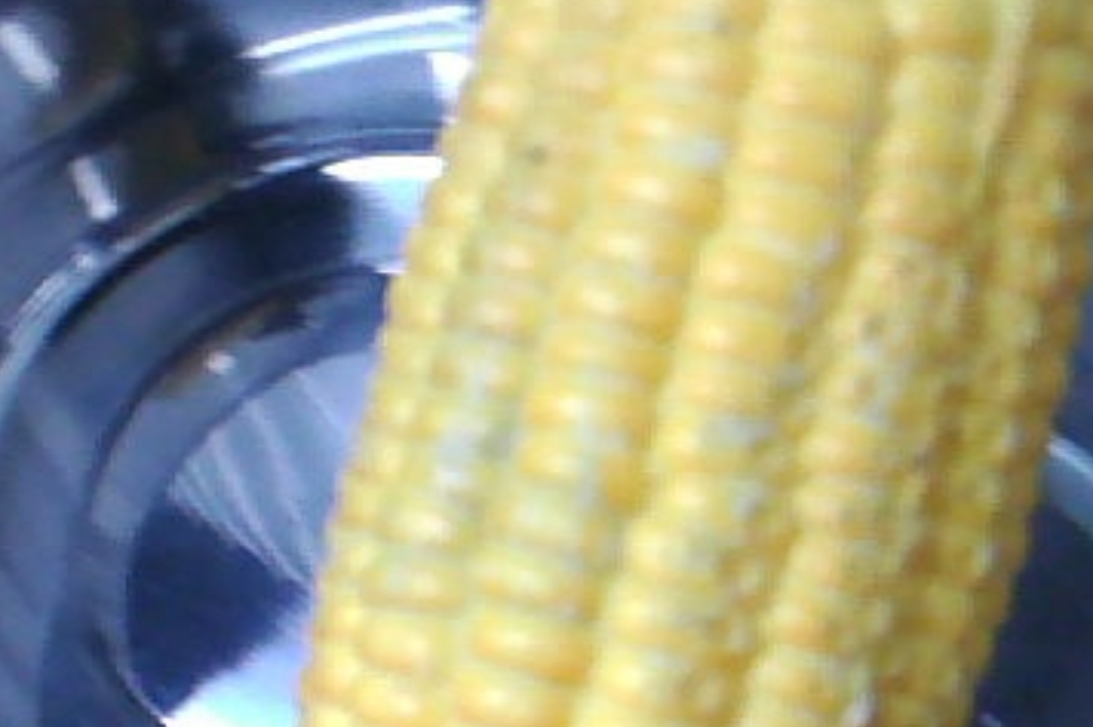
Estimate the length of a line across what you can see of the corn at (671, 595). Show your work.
Actual size ≈ 4.0 cm
Opposite edges: (339, 514), (977, 671)
Size in the image = √((977 - 339)² + (671 - 514)²) = 657 px
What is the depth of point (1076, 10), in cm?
8.5
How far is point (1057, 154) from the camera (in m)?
0.085
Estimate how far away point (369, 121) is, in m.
0.323
